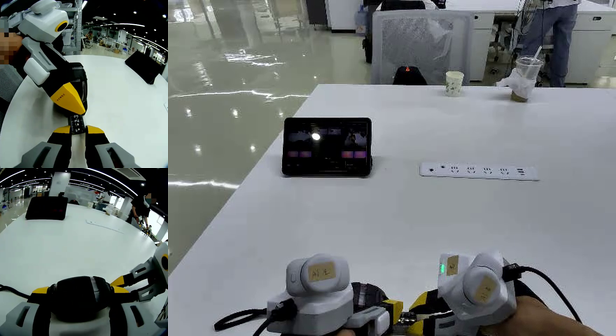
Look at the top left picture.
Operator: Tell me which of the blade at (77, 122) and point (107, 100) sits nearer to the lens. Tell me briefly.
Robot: The blade at (77, 122).
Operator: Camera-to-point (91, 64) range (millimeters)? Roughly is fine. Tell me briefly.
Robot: I'd say 347 mm.
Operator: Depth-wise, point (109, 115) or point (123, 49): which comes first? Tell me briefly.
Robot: Going with point (109, 115).
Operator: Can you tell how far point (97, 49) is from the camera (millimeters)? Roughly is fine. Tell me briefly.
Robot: Around 3478 mm.
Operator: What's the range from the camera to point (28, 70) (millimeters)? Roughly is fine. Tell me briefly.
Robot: 67 mm or so.
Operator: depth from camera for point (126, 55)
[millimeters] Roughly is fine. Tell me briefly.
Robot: It's about 3379 mm away.
